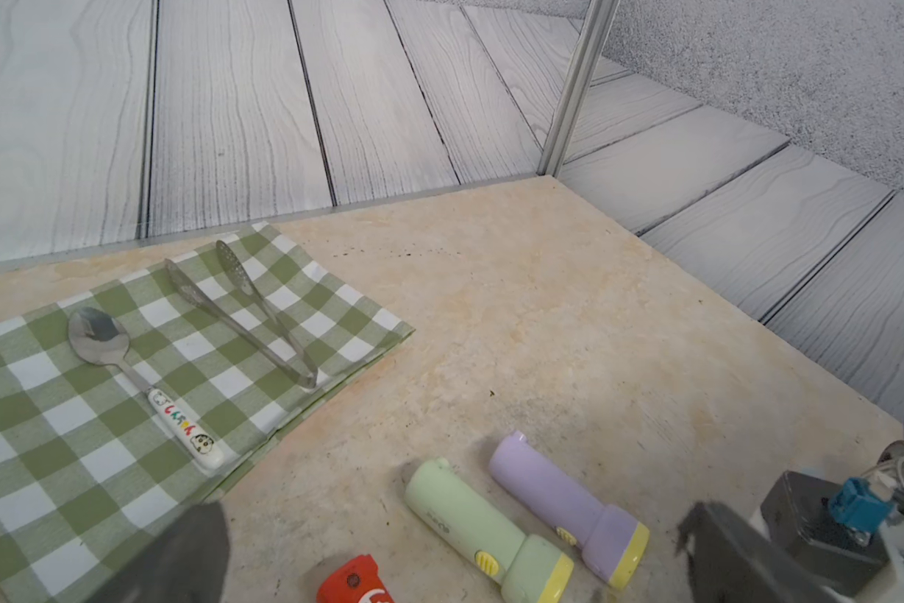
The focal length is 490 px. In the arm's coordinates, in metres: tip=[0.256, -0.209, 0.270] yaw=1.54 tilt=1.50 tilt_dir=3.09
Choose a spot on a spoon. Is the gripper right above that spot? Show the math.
Spoon: pixel (100, 339)
Going straight down, the gripper lands: below the image
Error right in the image ≈ -0.221 m
Error up in the image ≈ 0.236 m
Image right, in the arm's axes = (cos(yaw), sin(yaw)) = (cos(1.54), sin(1.54)) = (0.031, 1.000)
Image up, in the arm's axes = (-sin(yaw), cos(yaw)) = (-1.000, 0.031)
Move = error right × image right + error up × image up = -0.221 × (0.031, 1.000) + 0.236 × (-1.000, 0.031) = (-0.243, -0.214) m
Goal = tip + move = (0.256, -0.209) + (-0.243, -0.214) = (0.013, -0.423) m
Distance to move = √((-0.243)² + (-0.214)²) = 0.324 m
Lined up (within 0.02 m)? 0.324 ≥ 0.02, so no
